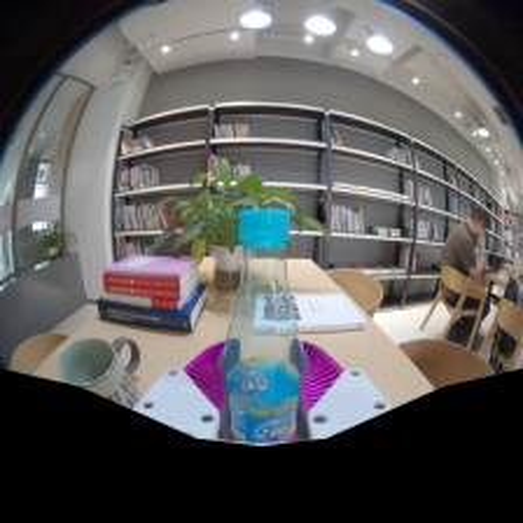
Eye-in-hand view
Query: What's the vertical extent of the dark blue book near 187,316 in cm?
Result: around 4.9 cm
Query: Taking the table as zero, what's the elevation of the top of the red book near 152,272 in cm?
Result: around 12.3 cm
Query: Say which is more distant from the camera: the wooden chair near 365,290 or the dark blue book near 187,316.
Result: the wooden chair
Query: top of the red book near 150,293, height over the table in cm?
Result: around 8.7 cm
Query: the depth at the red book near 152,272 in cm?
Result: around 36.9 cm
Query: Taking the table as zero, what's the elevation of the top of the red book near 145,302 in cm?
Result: around 6.8 cm
